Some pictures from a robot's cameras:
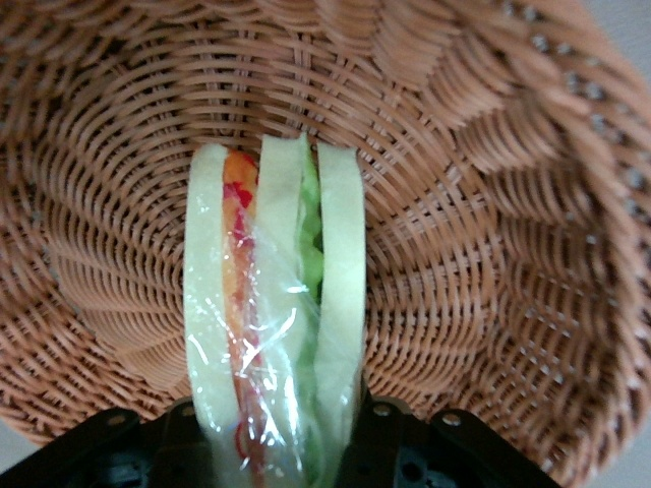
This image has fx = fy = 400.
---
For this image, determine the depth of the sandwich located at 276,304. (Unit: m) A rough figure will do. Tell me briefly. 0.10 m or so.
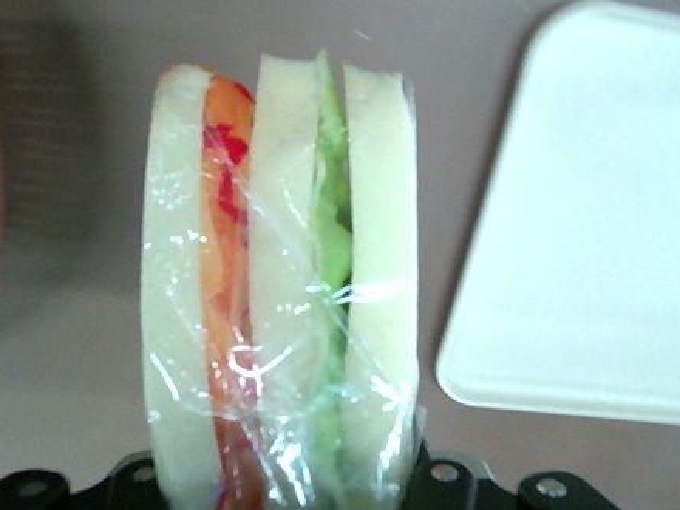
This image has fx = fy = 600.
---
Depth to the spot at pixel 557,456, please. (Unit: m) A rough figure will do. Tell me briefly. Looks like 0.47 m.
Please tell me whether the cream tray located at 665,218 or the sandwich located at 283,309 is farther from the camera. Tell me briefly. the cream tray
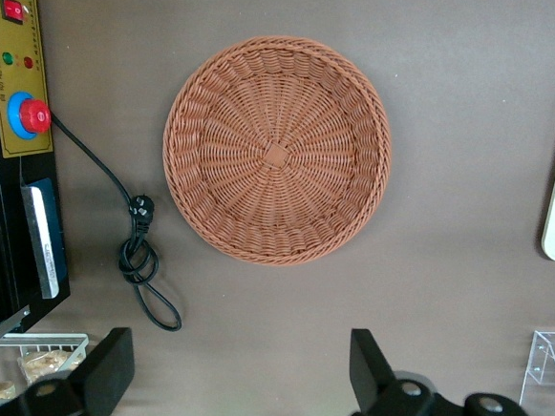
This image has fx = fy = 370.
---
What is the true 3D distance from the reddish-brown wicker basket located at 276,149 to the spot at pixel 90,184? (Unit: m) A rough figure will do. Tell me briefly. My estimate is 0.28 m.
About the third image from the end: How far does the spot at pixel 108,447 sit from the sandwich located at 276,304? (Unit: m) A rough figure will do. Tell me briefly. 0.06 m
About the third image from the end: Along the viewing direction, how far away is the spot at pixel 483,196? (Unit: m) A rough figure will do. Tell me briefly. 0.14 m.
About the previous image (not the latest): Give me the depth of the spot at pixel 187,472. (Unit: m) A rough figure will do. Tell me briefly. Estimated at 0.12 m.
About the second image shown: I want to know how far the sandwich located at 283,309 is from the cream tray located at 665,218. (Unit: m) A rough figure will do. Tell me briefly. I get 0.33 m.
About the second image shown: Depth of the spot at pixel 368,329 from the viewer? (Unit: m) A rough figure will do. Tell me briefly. Roughly 0.12 m from the viewpoint.
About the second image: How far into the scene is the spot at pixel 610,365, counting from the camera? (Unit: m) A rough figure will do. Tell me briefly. The depth is 0.42 m.
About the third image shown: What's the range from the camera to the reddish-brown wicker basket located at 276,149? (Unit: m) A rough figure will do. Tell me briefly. Somewhere near 0.52 m.
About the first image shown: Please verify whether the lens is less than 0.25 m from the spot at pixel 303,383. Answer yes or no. yes
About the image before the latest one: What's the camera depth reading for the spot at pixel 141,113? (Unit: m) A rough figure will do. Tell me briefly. Somewhere near 0.32 m.
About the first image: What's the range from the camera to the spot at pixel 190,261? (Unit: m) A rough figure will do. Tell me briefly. That's 0.10 m.
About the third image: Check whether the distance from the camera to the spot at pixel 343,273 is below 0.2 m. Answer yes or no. no
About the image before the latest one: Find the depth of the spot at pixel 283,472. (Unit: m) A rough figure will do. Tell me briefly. I'd say 0.12 m.
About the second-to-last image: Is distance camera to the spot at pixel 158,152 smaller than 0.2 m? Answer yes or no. yes
